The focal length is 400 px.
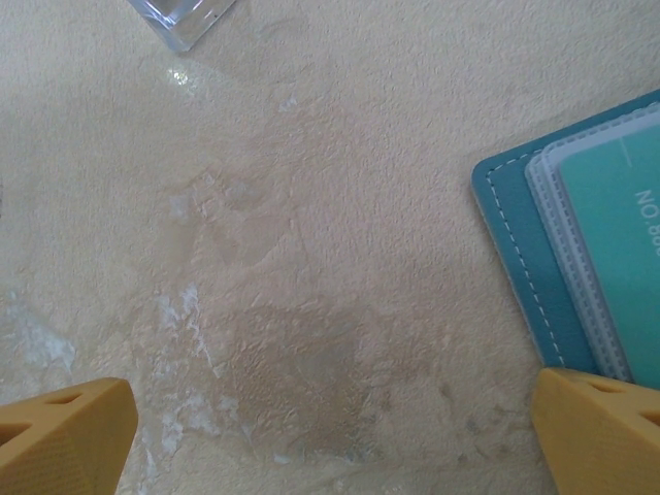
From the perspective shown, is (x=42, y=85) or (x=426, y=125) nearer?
(x=426, y=125)

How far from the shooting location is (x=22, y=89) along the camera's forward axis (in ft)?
0.462

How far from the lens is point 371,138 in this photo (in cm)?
10.8

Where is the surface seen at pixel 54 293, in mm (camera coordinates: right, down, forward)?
(-90, 16, 132)

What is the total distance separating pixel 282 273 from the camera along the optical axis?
0.112 meters

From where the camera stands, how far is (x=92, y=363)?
12.6 cm

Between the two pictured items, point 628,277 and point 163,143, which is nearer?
point 628,277

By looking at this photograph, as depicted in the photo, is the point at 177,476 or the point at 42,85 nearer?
the point at 177,476

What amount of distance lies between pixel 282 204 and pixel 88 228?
67mm

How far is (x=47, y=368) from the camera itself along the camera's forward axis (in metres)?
0.131

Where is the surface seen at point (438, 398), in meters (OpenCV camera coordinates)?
(0.028, 0.038, 0.100)

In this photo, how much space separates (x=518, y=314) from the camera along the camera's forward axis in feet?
0.316

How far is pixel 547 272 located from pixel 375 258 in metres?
0.040

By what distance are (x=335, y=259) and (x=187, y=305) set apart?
0.155 feet

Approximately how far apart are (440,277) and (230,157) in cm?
6.9

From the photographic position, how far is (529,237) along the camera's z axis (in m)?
0.092

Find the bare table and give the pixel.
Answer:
(309,206)

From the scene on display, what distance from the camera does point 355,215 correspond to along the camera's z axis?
10.8cm
